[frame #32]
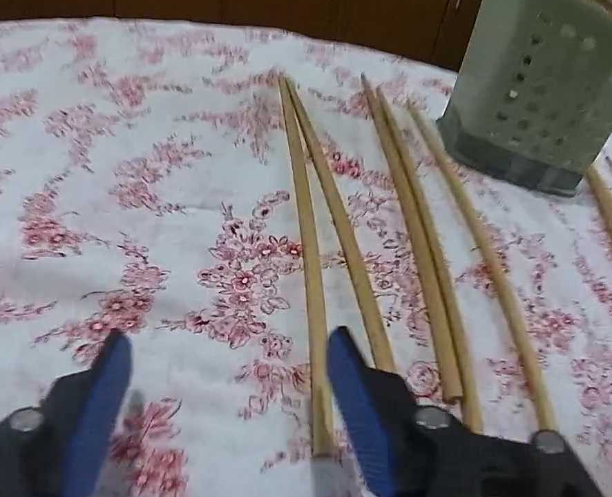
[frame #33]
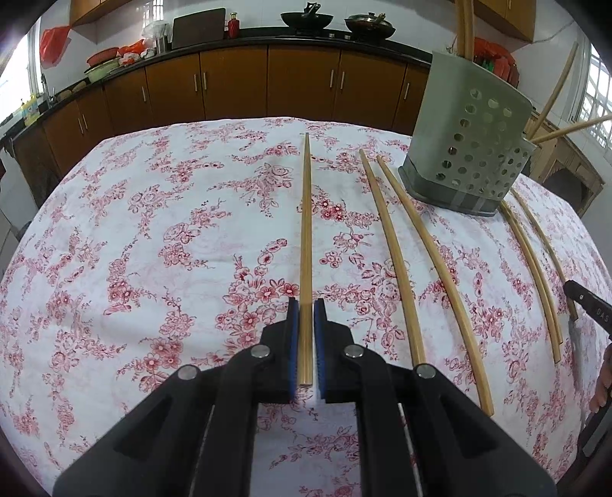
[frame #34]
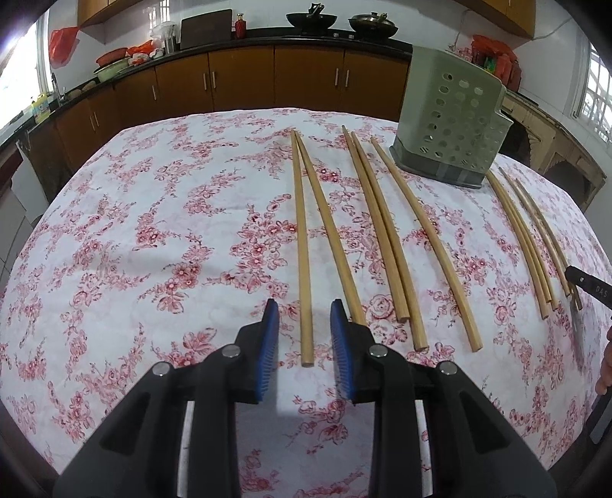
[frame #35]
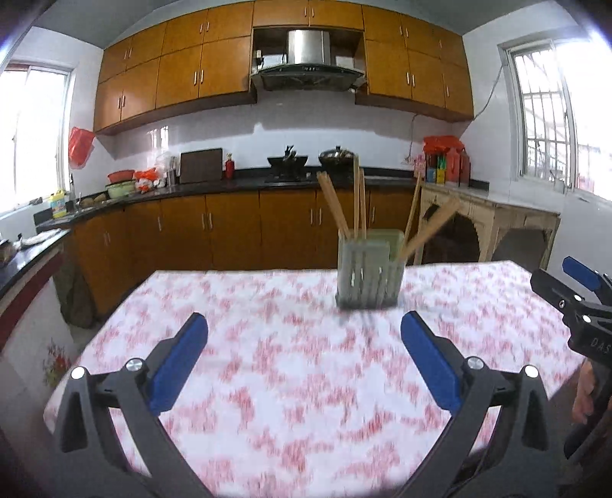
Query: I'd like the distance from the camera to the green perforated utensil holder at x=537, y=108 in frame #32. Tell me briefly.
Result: Roughly 245 millimetres from the viewpoint.
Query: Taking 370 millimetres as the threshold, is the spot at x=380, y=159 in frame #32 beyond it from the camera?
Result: nope
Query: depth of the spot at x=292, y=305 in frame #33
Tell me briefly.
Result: About 117 millimetres.
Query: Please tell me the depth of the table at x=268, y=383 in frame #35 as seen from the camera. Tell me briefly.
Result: The depth is 284 millimetres.
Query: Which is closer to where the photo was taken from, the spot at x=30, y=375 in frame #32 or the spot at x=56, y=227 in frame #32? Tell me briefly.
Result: The spot at x=30, y=375 in frame #32 is the nearer one.
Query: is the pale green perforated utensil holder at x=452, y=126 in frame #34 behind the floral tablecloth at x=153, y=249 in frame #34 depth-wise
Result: yep
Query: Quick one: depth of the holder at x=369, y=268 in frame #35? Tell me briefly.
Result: That's 417 millimetres.
